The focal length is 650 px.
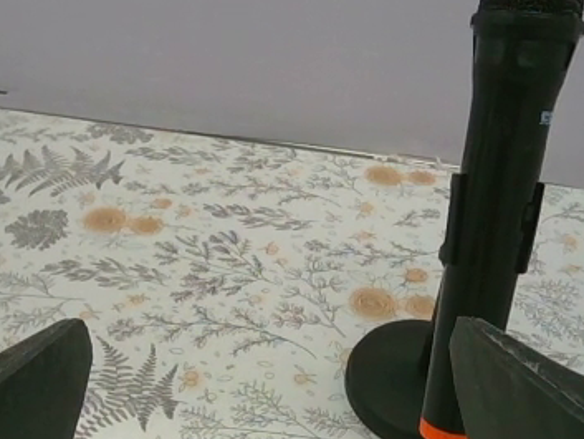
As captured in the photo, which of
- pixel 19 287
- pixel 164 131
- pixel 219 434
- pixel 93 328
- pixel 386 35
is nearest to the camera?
pixel 219 434

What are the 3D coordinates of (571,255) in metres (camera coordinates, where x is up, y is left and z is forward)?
(-0.034, -0.256, 0.600)

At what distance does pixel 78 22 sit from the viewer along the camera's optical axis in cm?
73.7

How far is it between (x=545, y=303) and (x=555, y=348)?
0.172 ft

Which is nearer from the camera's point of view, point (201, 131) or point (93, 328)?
point (93, 328)

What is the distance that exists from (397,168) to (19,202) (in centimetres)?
39.1

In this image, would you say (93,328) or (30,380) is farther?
(93,328)

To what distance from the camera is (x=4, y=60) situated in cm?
78.0

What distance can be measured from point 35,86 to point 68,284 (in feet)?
1.190

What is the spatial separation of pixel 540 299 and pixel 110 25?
53.3 centimetres

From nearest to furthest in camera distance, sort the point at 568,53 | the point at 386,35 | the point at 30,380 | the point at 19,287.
the point at 30,380
the point at 568,53
the point at 19,287
the point at 386,35

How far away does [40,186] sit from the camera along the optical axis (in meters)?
0.644

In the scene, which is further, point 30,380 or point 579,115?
point 579,115

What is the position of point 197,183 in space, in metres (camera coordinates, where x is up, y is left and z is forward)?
(0.037, 0.097, 0.665)

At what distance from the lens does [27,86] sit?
0.795 m

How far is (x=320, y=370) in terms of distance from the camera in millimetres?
471

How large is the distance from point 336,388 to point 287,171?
29.2 cm

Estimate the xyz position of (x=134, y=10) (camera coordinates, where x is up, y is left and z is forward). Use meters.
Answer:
(0.228, 0.173, 0.717)

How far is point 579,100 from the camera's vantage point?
0.680 m

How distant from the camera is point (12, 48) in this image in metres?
0.769

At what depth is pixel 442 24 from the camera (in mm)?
664

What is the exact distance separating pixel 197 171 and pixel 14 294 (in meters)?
0.236

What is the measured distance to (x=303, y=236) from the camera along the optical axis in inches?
23.68
